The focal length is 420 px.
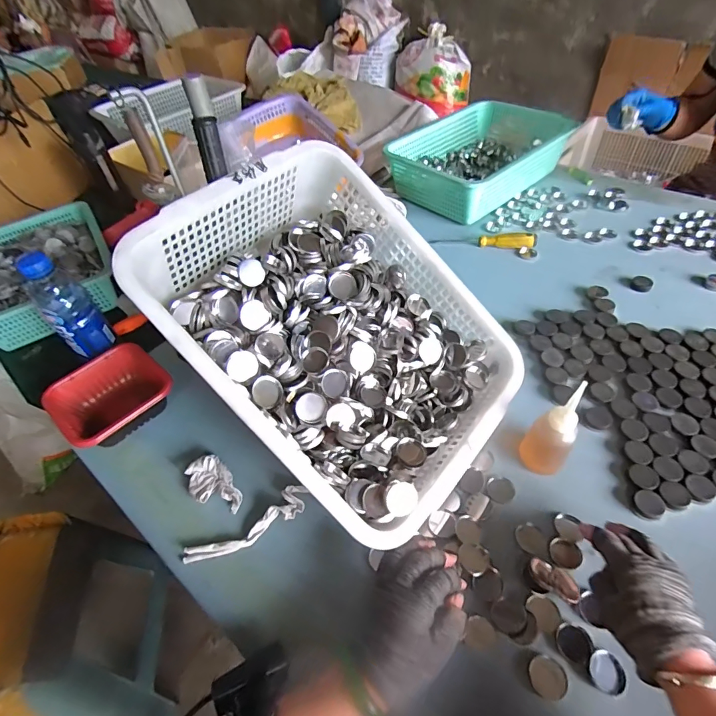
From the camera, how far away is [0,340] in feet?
2.426

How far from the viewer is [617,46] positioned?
1.732 meters

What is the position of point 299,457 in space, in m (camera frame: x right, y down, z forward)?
(-0.062, 0.106, 0.443)

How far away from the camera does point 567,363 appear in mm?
651

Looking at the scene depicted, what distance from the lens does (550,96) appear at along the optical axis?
79.91 inches

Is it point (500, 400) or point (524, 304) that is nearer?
point (500, 400)

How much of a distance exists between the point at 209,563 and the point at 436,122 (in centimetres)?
109.9

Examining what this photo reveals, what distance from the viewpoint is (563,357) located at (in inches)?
25.86

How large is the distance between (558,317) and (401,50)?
2.052 meters

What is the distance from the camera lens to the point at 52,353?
2.513 feet

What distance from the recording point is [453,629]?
1.295ft

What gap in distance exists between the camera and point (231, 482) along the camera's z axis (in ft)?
1.823

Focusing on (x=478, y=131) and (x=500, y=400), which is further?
(x=478, y=131)

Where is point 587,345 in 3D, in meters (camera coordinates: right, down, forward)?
(0.364, -0.020, 0.666)

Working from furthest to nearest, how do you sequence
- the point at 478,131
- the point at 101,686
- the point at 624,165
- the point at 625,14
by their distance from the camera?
the point at 624,165, the point at 625,14, the point at 478,131, the point at 101,686

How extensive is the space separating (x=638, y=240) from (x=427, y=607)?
83.4cm

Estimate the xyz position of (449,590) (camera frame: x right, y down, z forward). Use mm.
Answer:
(88, 223, 399)

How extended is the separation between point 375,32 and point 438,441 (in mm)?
2374

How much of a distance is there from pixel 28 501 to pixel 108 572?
0.431m

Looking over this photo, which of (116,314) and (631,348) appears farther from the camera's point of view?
(116,314)

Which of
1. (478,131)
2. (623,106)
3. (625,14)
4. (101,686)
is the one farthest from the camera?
(625,14)

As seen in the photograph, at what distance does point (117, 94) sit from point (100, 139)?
69.0cm

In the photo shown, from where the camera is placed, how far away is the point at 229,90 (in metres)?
1.292
